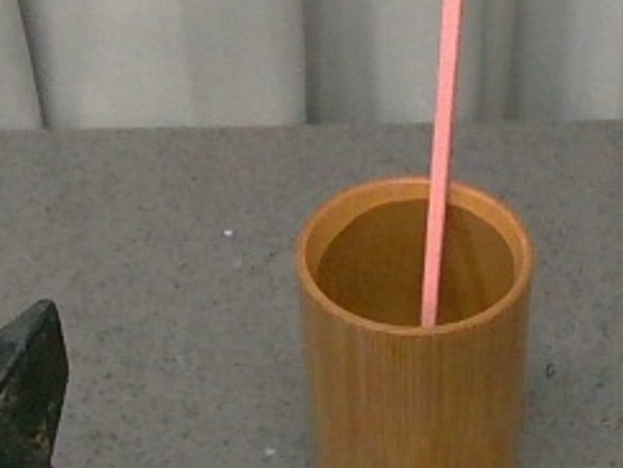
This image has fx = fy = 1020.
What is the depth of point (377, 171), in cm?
60.4
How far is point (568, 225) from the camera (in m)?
0.56
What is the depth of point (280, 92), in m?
0.65
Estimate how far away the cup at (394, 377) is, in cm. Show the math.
Actual size ≈ 7.2 cm
Edges: (308, 377), (522, 377)
Size in the image = 522 - 308 = 214 px
Depth = focal length × actual size / size in the image = 1020 × 7.2 / 214 = 34.3 cm
